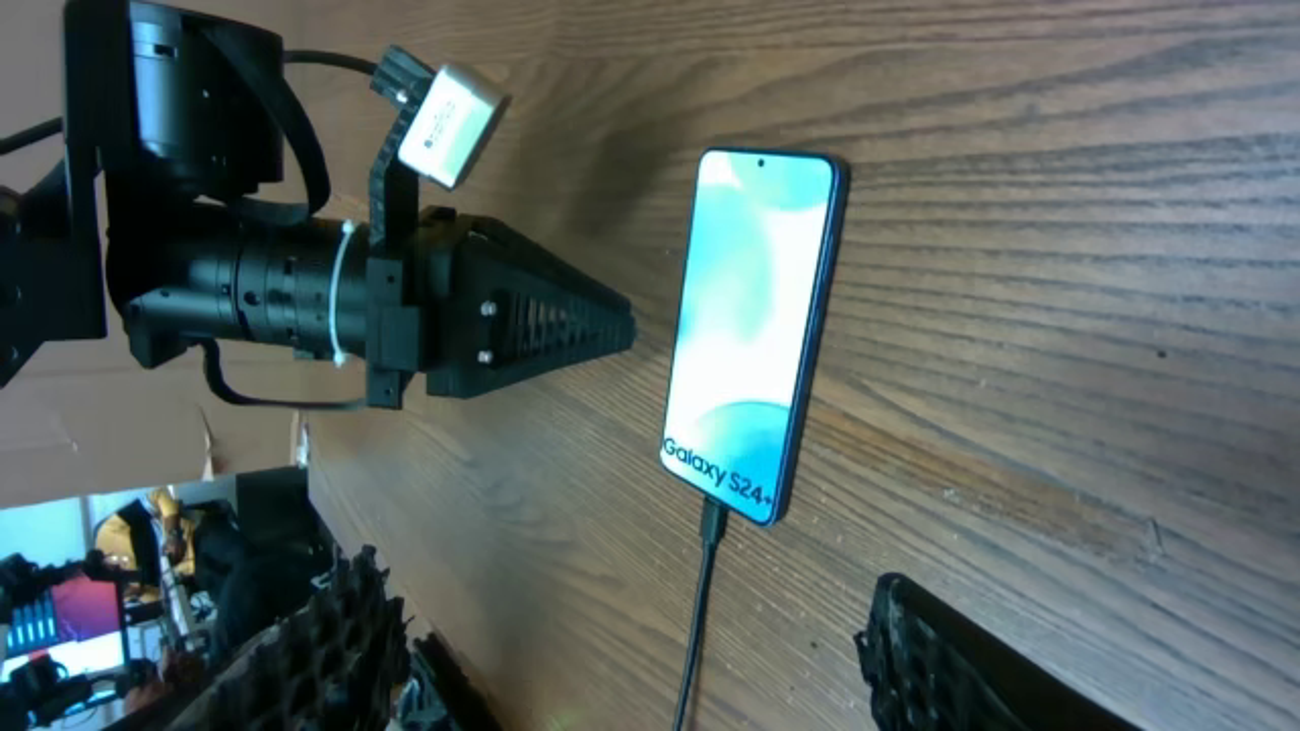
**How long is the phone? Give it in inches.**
6.1 inches

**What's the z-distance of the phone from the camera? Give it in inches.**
10.6 inches

